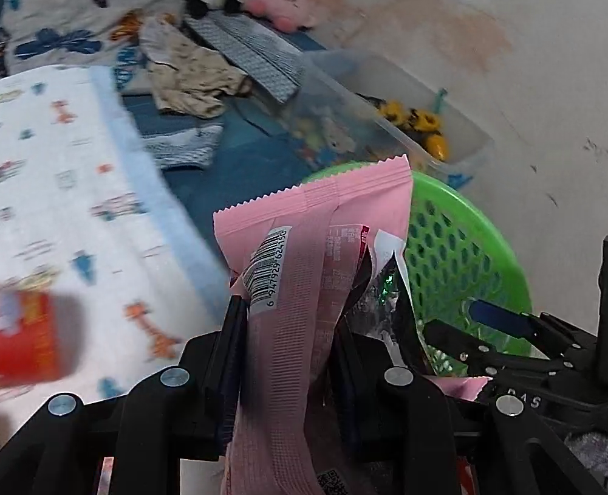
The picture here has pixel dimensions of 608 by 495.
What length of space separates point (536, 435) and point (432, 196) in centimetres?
36.0

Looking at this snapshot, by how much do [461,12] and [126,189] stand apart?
0.86m

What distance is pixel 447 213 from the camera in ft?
1.30

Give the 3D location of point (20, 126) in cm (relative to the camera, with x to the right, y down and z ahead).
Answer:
(-30.8, -12.5, 30.7)

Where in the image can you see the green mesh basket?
(459, 250)

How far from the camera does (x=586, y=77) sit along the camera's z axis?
58.5 cm

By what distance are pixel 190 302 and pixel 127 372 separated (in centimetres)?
7.2

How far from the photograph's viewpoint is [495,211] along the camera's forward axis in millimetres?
884

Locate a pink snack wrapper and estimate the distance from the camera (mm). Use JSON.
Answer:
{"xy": [307, 348], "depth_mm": 94}

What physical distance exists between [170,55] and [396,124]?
0.66m

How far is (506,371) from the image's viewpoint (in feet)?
0.59

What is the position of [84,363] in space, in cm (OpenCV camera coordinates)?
(-14.3, 8.0, 20.8)

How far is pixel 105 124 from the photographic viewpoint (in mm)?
351

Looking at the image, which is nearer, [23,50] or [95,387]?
[95,387]

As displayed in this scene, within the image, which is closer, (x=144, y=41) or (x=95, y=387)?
(x=95, y=387)

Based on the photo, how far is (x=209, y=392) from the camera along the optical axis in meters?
0.07

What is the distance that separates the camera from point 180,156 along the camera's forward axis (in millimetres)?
768

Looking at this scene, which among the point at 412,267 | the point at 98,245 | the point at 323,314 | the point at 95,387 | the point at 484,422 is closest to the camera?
the point at 484,422

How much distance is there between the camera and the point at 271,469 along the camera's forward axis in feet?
0.27
